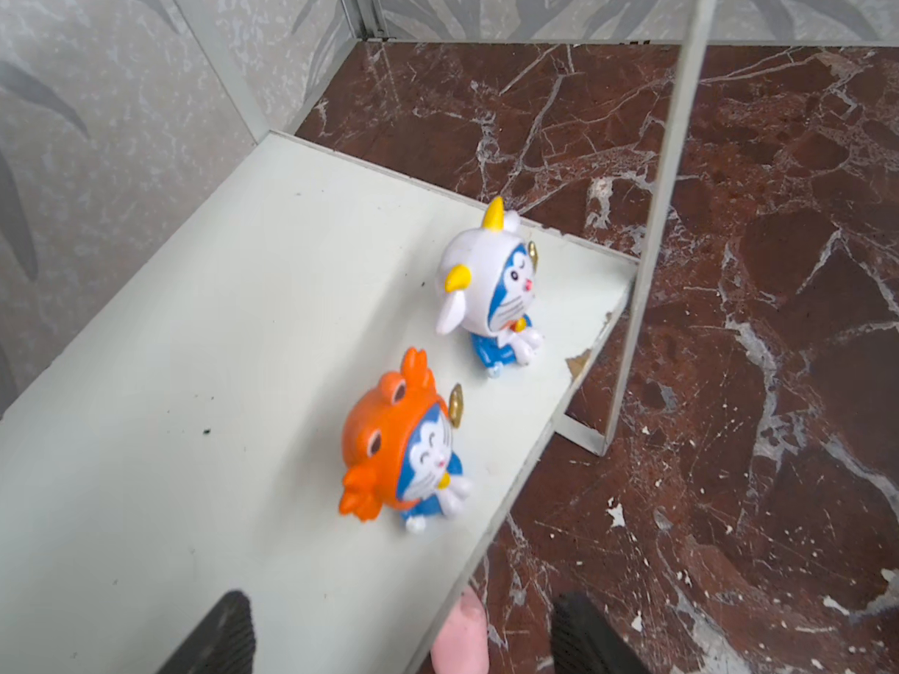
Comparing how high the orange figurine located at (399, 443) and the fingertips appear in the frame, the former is higher.
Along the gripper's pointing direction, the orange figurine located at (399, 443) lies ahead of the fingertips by 3.0cm.
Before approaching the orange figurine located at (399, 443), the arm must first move 0.0cm right and 1.6cm up.
